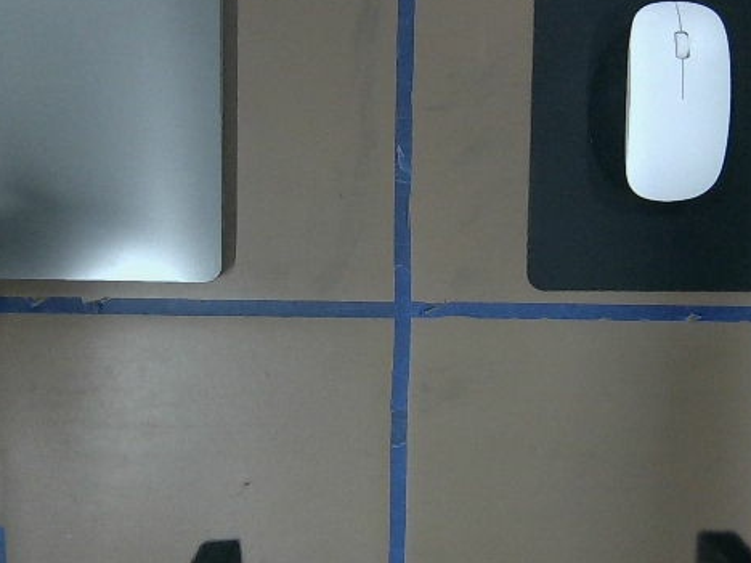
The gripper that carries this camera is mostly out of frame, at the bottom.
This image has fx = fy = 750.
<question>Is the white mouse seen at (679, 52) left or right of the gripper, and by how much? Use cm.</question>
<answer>Roughly 14 centimeters to the right.</answer>
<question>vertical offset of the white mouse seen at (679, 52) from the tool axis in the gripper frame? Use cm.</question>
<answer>For the arm to point straight at the white mouse seen at (679, 52), its up/down shift in the tool frame is 16 centimeters up.</answer>
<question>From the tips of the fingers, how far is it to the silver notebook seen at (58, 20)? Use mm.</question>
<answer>Approximately 390 millimeters.</answer>
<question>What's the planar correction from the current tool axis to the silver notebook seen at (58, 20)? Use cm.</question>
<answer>You'd move 21 centimeters to the left and 18 centimeters up.</answer>
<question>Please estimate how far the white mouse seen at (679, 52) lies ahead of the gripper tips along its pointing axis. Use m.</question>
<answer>Something like 0.27 meters.</answer>
